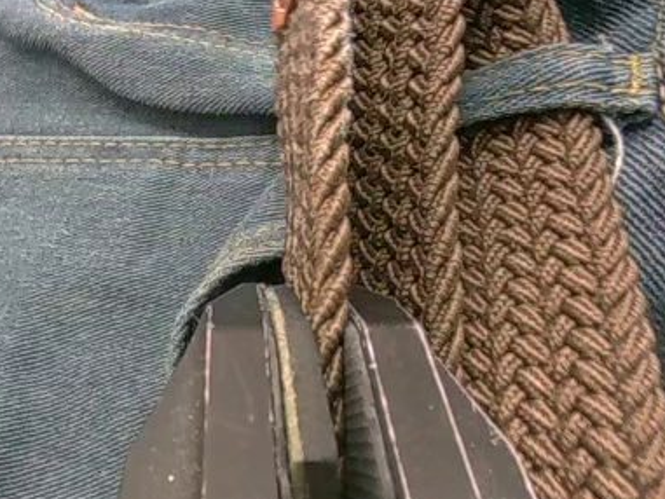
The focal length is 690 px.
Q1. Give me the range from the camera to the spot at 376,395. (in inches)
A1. I'd say 2.7in.

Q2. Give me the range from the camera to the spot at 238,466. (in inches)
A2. I'd say 2.4in.

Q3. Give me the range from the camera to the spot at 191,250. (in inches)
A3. I'd say 6.3in.

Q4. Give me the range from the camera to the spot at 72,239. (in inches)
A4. I'd say 6.5in.

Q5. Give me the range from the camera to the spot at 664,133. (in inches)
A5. I'd say 4.6in.

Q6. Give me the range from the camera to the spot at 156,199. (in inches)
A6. I'd say 6.7in.

